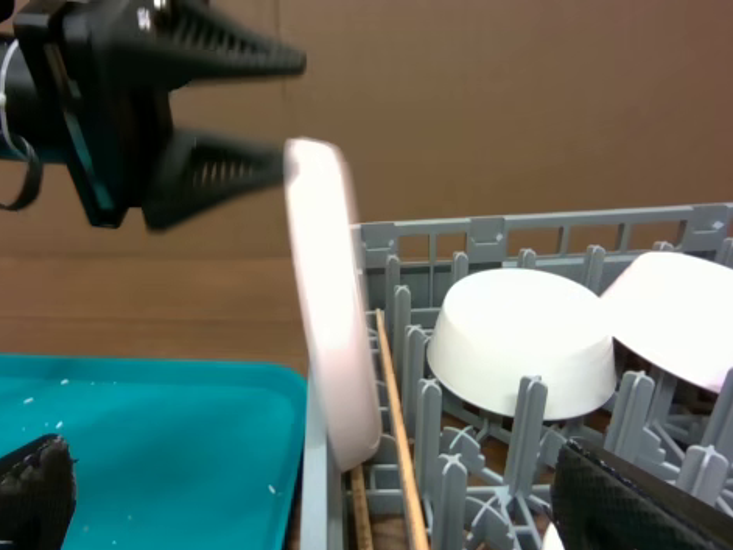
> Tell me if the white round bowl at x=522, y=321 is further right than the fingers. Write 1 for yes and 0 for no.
1
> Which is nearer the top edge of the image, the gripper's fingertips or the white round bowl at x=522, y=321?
the white round bowl at x=522, y=321
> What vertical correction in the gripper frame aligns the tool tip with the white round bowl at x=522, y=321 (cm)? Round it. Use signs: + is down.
8
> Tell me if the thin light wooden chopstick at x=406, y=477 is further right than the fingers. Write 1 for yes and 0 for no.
1
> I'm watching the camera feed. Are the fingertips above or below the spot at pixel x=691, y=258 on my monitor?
below
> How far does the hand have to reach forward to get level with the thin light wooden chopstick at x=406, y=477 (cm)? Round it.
13
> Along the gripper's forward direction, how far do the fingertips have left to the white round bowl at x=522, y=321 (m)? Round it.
0.19
